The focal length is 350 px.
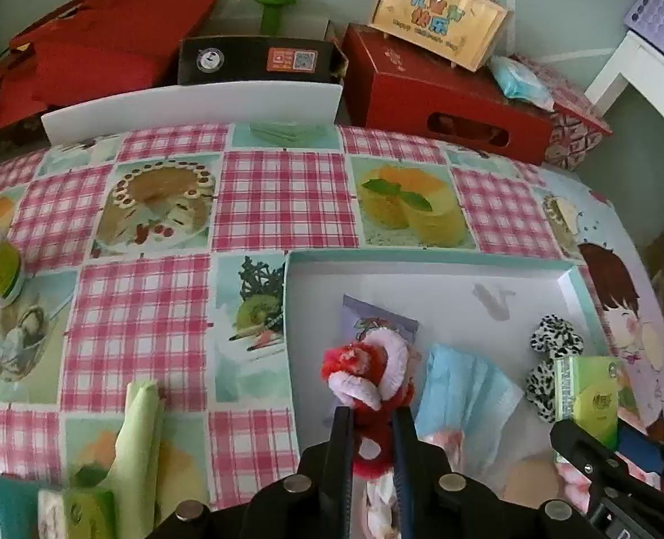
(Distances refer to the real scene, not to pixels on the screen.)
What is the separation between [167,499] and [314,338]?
0.499ft

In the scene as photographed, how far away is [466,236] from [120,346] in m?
0.318

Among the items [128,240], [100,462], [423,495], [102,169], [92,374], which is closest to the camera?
[423,495]

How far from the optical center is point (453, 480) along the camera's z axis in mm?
66

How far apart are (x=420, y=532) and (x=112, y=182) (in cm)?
36.9

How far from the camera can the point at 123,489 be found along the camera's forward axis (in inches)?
5.99

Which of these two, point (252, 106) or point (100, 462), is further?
point (252, 106)

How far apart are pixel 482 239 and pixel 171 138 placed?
0.344 metres

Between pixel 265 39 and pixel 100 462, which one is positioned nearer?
pixel 100 462

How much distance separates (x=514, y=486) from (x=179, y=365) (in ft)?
0.846

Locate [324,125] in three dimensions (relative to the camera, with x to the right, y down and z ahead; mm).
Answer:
(-12, -168, 380)

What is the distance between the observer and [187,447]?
189 mm

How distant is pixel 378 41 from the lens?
486 millimetres

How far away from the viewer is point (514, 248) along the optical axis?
0.331 metres

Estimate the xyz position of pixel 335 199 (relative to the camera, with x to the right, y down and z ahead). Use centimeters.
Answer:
(0.3, -6.5, 31.9)

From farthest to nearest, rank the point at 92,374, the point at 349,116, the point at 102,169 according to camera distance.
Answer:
1. the point at 349,116
2. the point at 102,169
3. the point at 92,374

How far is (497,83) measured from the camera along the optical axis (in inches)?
19.36

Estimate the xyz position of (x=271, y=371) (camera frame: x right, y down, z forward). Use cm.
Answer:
(-4.2, 6.8, 22.6)

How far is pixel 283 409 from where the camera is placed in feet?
0.700

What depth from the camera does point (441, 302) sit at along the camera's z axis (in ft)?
0.904

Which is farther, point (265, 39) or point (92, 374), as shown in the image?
point (265, 39)

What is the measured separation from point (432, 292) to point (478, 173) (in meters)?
0.198

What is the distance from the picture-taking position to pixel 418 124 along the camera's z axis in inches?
17.98
